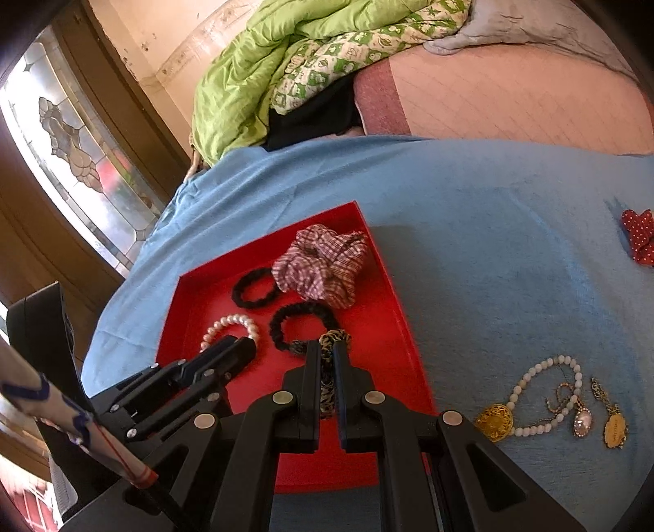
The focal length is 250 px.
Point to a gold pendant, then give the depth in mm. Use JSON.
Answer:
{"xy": [494, 423], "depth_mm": 107}

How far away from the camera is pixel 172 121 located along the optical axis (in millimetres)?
813

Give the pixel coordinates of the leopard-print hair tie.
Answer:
[329,368]

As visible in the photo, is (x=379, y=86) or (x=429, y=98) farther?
(x=379, y=86)

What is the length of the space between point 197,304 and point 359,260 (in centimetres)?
21.2

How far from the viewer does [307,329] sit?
210 millimetres

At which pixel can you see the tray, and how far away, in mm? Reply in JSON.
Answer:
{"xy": [385, 334], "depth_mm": 181}

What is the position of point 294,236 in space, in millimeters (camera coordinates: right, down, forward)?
(-30, -49, 266)

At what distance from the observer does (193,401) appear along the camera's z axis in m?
0.109

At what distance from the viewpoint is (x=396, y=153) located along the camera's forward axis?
0.359m

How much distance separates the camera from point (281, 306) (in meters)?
0.222

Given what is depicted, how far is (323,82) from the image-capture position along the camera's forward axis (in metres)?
0.398

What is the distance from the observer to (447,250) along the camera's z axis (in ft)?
0.680

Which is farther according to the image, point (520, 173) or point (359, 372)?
point (520, 173)

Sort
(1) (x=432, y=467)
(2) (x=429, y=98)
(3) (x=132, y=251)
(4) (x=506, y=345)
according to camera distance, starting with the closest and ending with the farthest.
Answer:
(1) (x=432, y=467) < (4) (x=506, y=345) < (2) (x=429, y=98) < (3) (x=132, y=251)

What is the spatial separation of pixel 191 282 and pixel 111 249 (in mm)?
776

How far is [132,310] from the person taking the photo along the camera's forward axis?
14.11 inches

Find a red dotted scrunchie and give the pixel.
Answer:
(640,237)

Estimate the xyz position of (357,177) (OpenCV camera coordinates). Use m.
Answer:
(0.053, -0.156, 0.348)

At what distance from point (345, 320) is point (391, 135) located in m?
0.372

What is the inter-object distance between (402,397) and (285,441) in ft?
0.349
